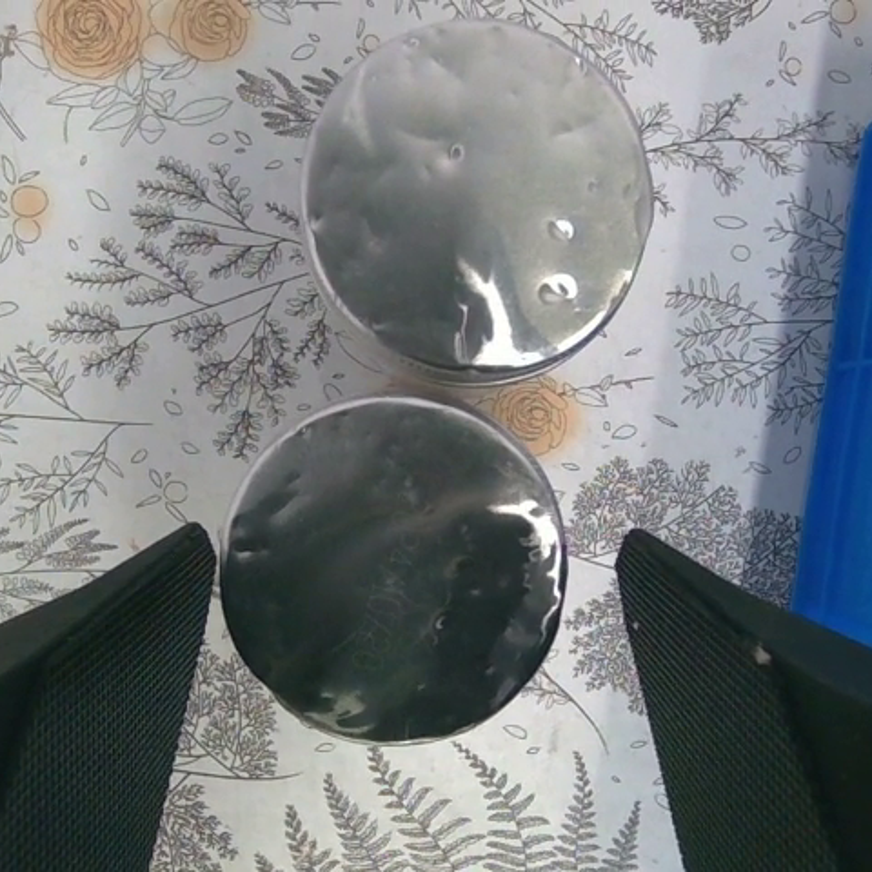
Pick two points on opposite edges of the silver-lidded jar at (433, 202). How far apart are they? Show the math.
Actual span ≈ 5.5 cm
Endpoints: (302, 202), (653, 202)
Span in pixels = 653 - 302 = 351 px
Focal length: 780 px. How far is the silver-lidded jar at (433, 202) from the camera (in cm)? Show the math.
Distance from the camera = focal length × actual span / span in pixels = 780 × 5.5 / 351 = 12.2 cm
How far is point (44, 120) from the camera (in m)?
0.270
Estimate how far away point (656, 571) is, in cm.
12.7
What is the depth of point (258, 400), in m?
0.272
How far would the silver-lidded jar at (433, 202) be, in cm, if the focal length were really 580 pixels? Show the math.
Distance from the camera = focal length × actual span / span in pixels = 580 × 5.5 / 351 = 9.1 cm
